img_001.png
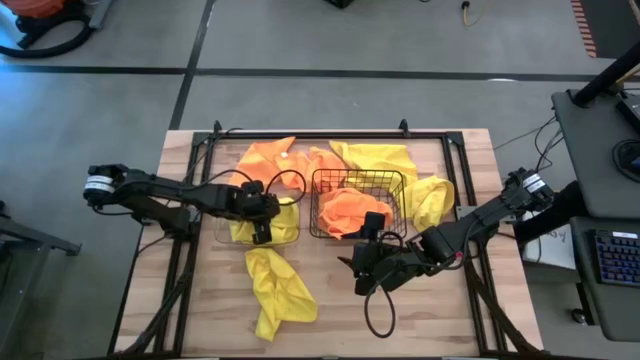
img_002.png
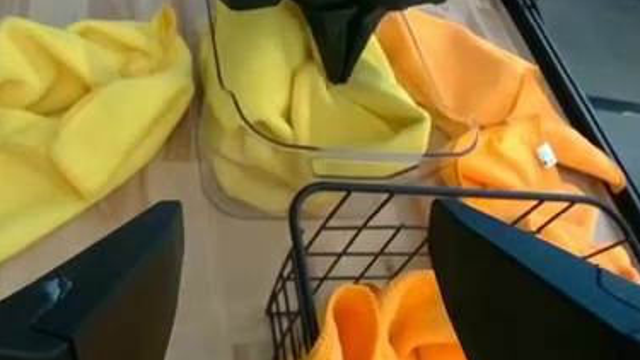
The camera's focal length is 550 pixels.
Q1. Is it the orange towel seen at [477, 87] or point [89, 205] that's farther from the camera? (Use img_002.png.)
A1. the orange towel seen at [477, 87]

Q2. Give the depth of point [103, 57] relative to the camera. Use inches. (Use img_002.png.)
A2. 14.6 inches

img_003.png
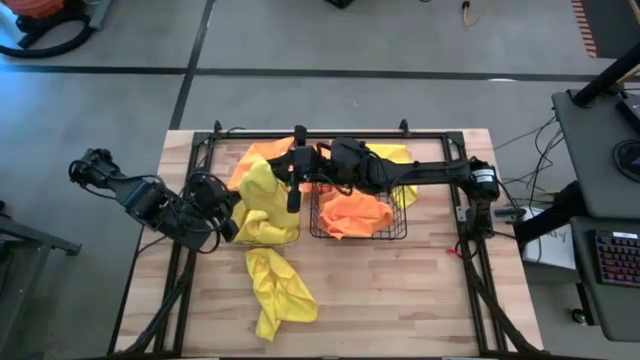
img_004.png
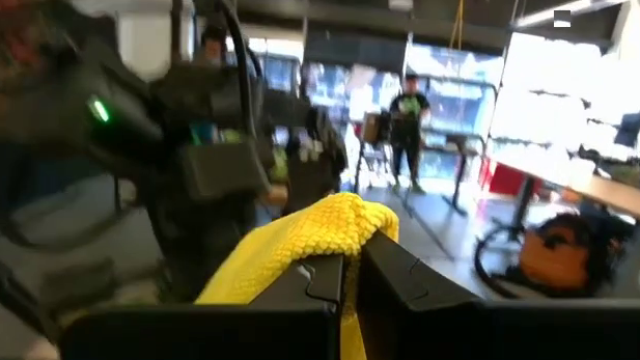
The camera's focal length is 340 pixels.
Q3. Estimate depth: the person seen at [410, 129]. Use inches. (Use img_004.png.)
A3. 159.2 inches

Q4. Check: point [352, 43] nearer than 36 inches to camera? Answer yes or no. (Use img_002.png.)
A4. yes

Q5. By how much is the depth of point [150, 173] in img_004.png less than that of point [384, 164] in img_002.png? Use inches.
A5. 5.2 inches

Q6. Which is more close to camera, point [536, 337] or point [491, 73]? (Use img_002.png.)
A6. point [536, 337]

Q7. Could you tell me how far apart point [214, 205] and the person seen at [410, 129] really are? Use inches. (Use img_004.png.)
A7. 159.8 inches

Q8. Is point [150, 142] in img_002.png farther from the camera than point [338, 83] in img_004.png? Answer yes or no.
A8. no

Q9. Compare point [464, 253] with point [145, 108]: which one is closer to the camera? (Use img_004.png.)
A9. point [145, 108]

